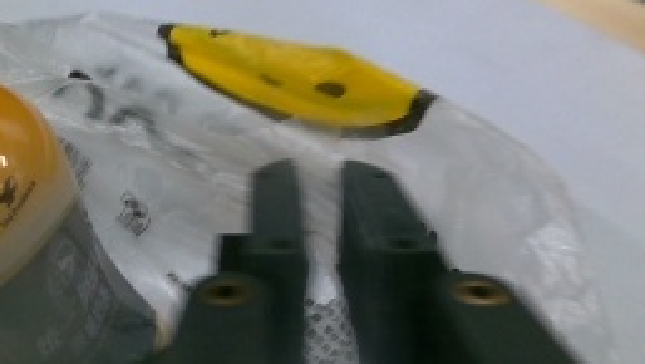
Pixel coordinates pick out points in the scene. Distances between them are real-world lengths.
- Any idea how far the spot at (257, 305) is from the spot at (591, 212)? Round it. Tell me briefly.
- 23 centimetres
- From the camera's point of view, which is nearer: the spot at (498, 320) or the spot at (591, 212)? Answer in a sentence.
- Pretty sure it's the spot at (498, 320).
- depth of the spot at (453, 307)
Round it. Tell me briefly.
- Approximately 7 centimetres.
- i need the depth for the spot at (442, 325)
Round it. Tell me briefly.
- 7 centimetres.
